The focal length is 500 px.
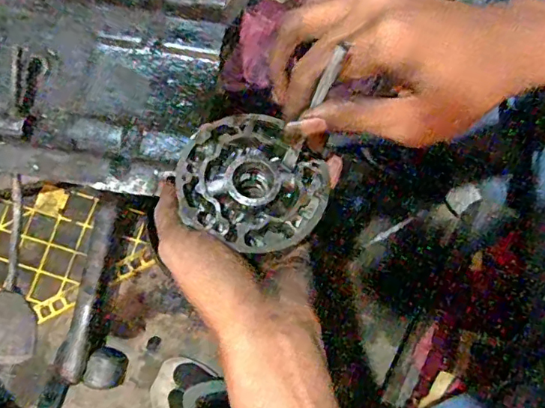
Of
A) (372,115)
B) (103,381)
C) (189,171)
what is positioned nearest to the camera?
(372,115)

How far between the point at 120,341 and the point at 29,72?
457 millimetres

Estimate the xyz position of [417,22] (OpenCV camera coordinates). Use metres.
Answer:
(0.068, -0.086, 0.235)

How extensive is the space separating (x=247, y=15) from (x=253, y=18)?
1.1cm

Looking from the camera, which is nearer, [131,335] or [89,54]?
[89,54]

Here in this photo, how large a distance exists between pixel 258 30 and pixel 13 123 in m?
0.434

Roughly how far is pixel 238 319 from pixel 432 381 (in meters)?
0.321

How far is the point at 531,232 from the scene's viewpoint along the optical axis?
522mm

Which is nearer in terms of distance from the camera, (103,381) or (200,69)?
(200,69)

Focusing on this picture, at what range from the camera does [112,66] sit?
397mm

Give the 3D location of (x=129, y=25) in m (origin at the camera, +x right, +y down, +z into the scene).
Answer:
(-0.117, -0.146, 0.398)

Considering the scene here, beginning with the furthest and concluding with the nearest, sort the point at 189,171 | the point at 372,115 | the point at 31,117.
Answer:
the point at 31,117, the point at 189,171, the point at 372,115

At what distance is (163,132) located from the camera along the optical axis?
1.272 feet

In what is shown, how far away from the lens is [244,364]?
0.264 m

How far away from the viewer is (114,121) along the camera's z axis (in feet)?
1.276

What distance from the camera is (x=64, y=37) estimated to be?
394 millimetres

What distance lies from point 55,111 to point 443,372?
433mm

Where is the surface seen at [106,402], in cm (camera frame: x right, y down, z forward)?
(-24.3, 28.9, 73.3)

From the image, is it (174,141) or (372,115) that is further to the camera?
(174,141)

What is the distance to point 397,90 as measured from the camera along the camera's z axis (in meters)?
0.254

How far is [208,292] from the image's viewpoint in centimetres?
27.3

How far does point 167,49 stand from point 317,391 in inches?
11.01

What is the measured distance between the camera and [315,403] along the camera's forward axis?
274 millimetres
